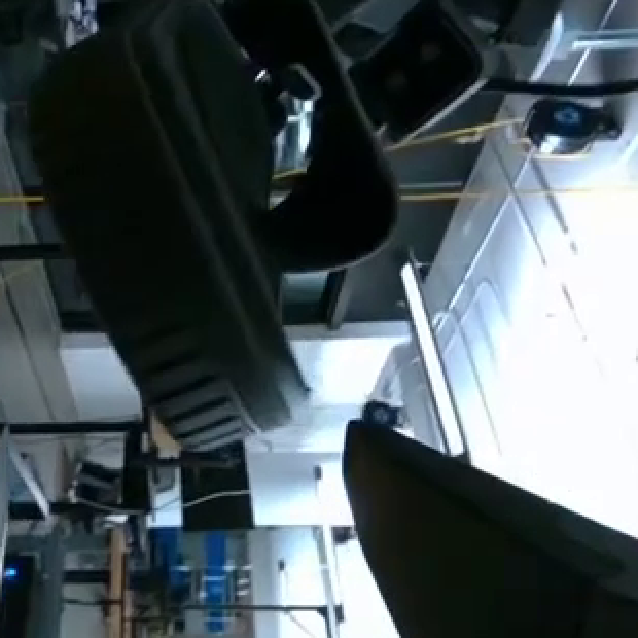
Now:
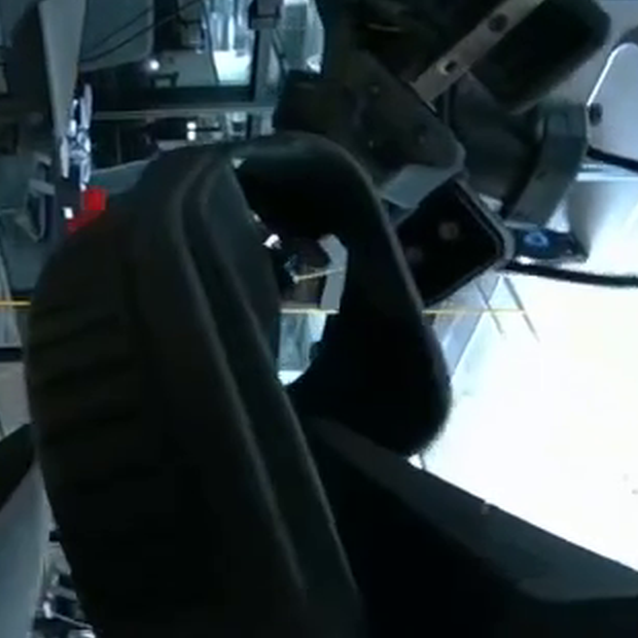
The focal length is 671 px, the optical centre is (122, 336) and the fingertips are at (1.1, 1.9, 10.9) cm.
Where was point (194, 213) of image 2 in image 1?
[147, 30]
